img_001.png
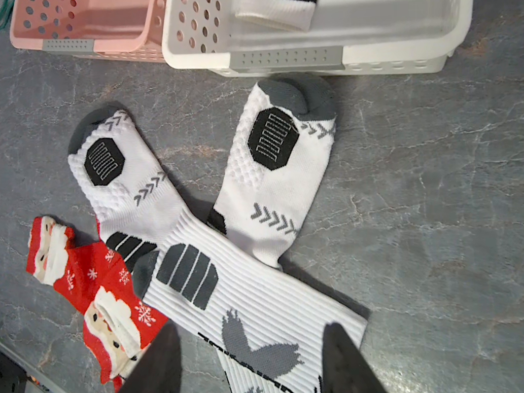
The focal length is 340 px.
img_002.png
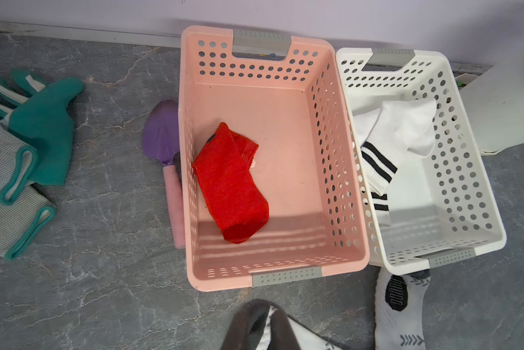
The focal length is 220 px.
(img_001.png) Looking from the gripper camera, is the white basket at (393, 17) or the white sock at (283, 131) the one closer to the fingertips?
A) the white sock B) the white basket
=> A
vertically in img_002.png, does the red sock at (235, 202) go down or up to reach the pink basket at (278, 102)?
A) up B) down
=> A
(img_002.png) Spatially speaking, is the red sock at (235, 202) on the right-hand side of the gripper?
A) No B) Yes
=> A
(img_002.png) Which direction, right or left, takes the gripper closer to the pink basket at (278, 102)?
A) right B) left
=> A
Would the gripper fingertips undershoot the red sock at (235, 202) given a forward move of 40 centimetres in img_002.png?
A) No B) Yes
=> A
